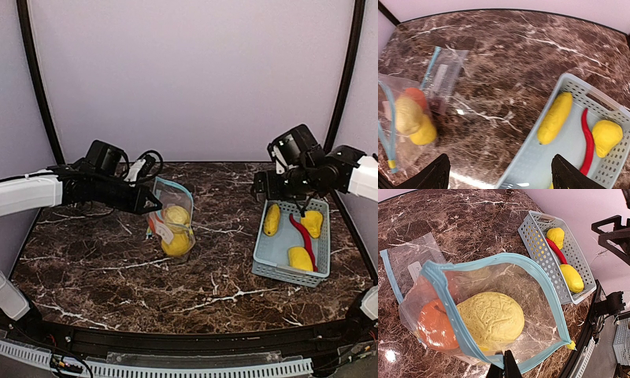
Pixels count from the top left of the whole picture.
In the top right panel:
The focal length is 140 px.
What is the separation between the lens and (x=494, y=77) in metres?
0.347

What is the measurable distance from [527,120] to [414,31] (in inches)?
23.73

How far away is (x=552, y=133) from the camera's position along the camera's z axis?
0.797ft

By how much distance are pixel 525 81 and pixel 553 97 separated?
4.55 inches

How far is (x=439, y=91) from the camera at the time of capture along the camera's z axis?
1.189 feet

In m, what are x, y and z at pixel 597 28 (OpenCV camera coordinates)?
(0.341, -0.231, 0.347)

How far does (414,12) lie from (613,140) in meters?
0.894

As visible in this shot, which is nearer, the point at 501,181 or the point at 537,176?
the point at 501,181

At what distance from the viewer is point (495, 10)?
0.427 meters

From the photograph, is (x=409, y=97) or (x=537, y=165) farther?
(x=537, y=165)

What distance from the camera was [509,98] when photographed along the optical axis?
325 mm

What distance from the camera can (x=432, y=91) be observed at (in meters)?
0.367

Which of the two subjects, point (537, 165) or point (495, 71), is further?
point (495, 71)

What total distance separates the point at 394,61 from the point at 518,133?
57.2 centimetres

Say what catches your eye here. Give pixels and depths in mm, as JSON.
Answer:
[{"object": "yellow pear-like fruit", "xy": [606, 135], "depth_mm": 208}, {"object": "red chili", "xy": [587, 141], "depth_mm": 249}]

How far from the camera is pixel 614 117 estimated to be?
0.223m

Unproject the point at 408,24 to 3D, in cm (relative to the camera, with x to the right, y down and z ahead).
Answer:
(-47.3, -35.7, 51.5)

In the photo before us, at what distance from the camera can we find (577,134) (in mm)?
269
